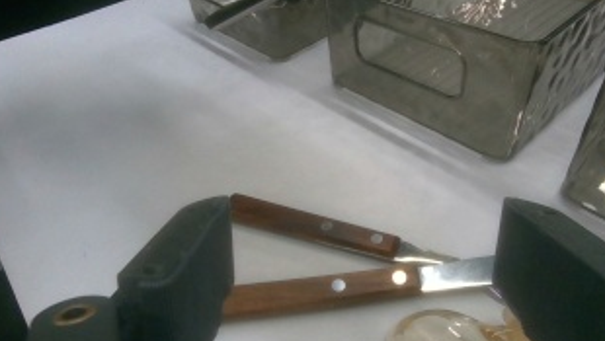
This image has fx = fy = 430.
(1) i need the depth for the spot at pixel (x=311, y=267)
Solution: ~21.0cm
(2) Find the depth of the spot at pixel (x=125, y=244).
Solution: ~23.8cm
(3) Find the depth of the spot at pixel (x=428, y=314).
Solution: ~17.9cm
(4) Farther one, the spot at pixel (x=268, y=203) or the spot at pixel (x=6, y=6)?
Solution: the spot at pixel (x=6, y=6)
(5) I want to know how far the spot at pixel (x=6, y=6) is from the spot at pixel (x=311, y=267).
Solution: ~106.7cm
(6) Work out how far the spot at pixel (x=268, y=203) is from the spot at pixel (x=428, y=314).
Solution: ~10.1cm
(7) So how far away from us is the spot at pixel (x=442, y=312) in this picture?
Solution: ~17.8cm
